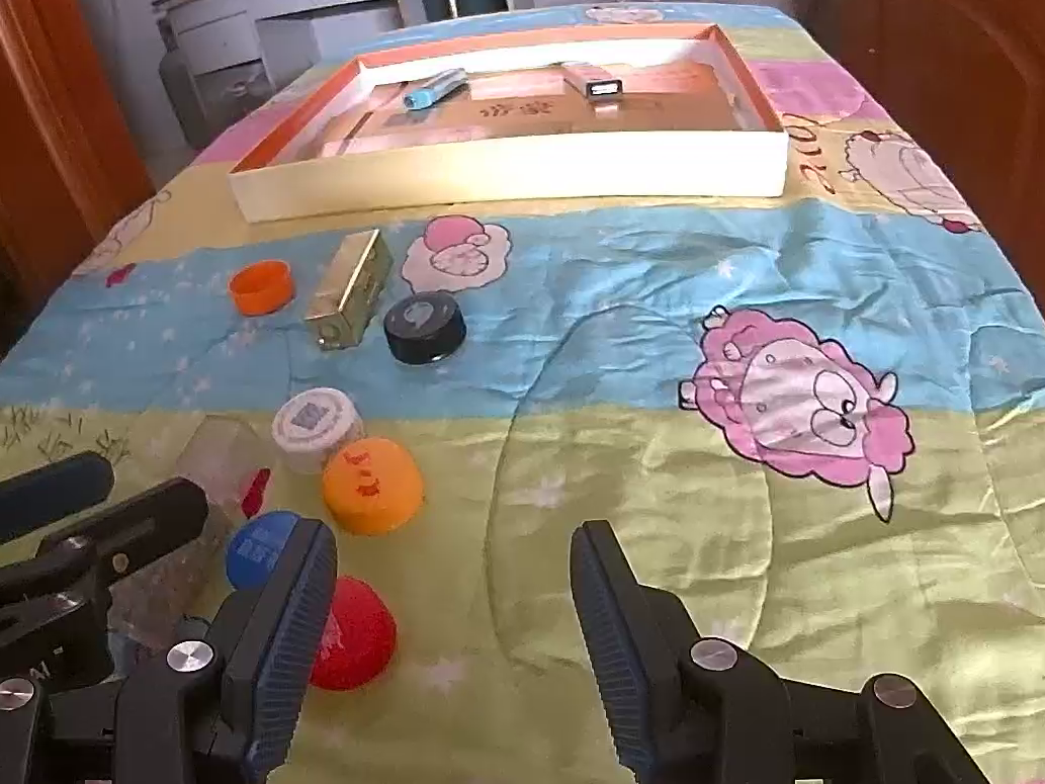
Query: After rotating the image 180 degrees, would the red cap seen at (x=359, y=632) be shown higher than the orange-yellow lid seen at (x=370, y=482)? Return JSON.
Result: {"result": "yes"}
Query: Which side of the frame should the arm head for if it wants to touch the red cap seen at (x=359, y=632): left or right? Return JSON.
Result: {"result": "left"}
